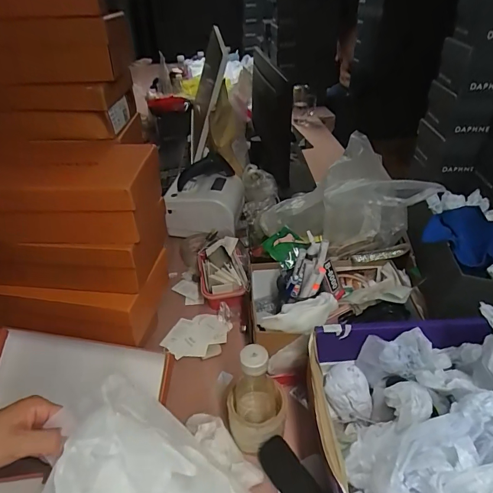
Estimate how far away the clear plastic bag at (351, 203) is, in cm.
76.3
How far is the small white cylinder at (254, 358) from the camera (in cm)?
50.8
